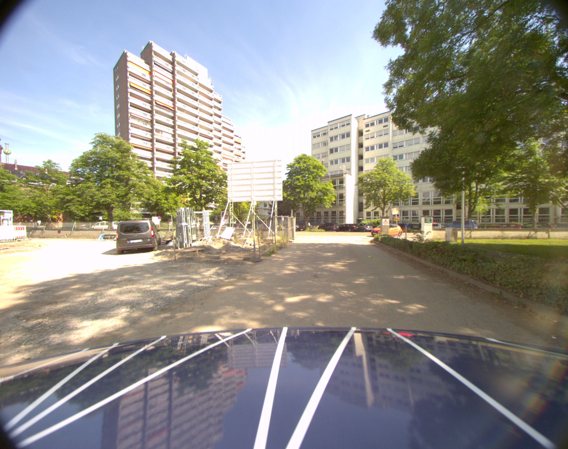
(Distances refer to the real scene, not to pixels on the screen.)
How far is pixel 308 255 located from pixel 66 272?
9.77 metres

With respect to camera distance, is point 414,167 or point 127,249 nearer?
point 414,167

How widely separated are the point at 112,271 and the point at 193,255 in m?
2.85

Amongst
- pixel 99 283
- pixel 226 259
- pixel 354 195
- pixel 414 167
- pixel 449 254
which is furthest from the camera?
pixel 354 195

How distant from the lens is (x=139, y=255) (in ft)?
36.8

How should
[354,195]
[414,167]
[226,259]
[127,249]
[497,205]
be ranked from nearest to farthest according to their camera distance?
[414,167], [226,259], [127,249], [497,205], [354,195]

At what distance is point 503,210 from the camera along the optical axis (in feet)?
126

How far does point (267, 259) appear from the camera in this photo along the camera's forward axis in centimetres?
955

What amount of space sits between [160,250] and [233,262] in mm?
6773

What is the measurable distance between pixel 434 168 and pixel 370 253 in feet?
16.9

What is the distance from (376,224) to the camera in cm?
3992

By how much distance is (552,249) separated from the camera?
32.4 feet

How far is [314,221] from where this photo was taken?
4719cm

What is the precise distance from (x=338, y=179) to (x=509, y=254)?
36.8 meters

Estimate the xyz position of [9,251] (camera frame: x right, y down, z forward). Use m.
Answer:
(-16.19, 1.62, 12.05)

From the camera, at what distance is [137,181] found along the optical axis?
24.8 m

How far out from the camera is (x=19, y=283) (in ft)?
20.2

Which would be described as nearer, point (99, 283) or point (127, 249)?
point (99, 283)

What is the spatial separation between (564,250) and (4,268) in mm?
24152

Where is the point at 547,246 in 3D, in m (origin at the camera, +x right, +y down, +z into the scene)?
(14.56, 1.23, 11.05)

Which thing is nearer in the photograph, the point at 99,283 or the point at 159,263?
the point at 99,283

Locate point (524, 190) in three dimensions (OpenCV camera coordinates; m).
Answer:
(20.61, -2.87, 17.15)

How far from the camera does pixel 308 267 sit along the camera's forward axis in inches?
305
